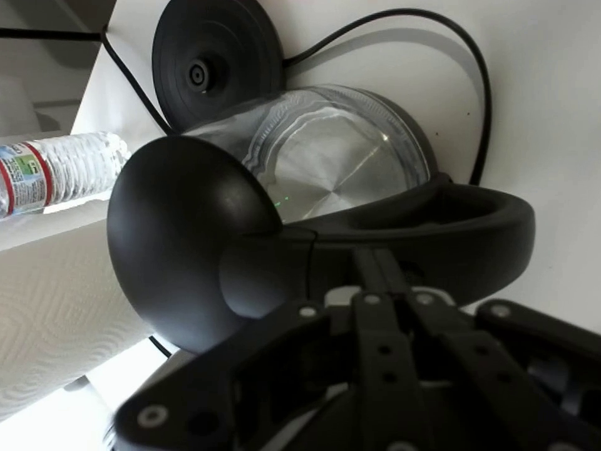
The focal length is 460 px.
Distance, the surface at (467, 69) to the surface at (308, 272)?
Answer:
I get 0.218 metres.
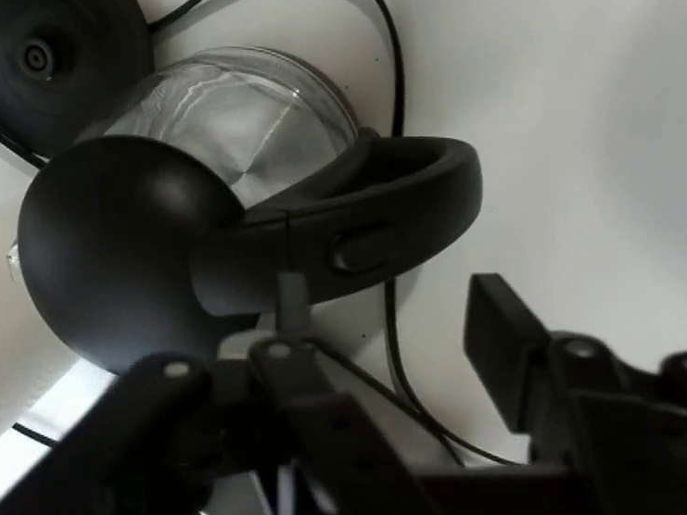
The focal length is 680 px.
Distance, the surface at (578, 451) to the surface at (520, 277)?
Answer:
I get 0.369 metres.
